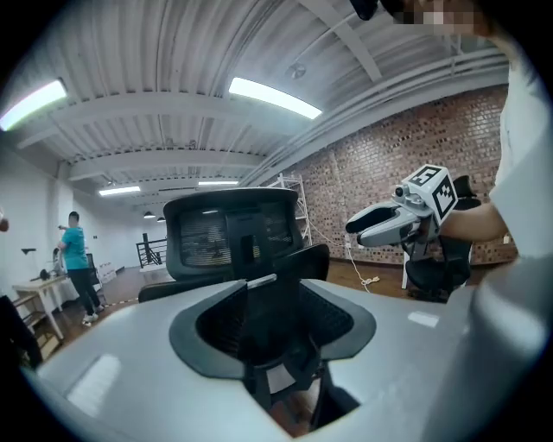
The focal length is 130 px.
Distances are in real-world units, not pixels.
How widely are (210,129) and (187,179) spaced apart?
276.2 centimetres

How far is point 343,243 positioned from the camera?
2411 millimetres

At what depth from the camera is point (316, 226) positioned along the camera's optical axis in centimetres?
291.6

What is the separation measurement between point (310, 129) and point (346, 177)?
3.684 ft

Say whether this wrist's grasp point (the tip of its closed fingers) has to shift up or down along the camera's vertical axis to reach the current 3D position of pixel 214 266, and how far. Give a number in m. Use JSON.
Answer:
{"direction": "down", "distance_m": 0.041}

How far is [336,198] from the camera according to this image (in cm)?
241.6

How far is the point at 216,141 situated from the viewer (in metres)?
2.56

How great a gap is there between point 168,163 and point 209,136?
1083 millimetres

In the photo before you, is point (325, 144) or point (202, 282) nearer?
point (202, 282)

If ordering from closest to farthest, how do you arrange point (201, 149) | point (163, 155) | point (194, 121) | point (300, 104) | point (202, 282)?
point (202, 282), point (300, 104), point (194, 121), point (163, 155), point (201, 149)

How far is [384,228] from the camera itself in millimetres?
145

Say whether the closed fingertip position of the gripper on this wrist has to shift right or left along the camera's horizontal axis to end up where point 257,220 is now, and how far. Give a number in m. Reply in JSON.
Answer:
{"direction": "left", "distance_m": 0.040}

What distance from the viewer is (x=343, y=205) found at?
91.32 inches

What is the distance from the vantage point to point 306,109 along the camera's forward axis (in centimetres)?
132.6

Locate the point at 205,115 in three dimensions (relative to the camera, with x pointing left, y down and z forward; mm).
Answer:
(998, -1449, 1409)

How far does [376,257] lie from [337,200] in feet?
4.20

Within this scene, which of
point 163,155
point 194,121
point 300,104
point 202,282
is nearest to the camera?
point 202,282

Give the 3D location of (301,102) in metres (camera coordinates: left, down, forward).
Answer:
(-0.287, -1.353, 1.206)

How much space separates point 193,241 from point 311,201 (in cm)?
291.4

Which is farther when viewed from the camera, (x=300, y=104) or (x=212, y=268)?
(x=300, y=104)

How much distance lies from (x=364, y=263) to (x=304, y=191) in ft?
6.64

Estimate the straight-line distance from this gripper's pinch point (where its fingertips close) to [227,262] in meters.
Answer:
0.16

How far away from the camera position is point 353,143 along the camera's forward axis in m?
1.94

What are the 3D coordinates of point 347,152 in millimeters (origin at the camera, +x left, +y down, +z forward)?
(-1308, -1212, 2068)

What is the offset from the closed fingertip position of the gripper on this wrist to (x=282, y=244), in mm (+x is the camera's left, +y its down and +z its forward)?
(-6, 14, 215)

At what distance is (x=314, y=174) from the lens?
276.2 cm
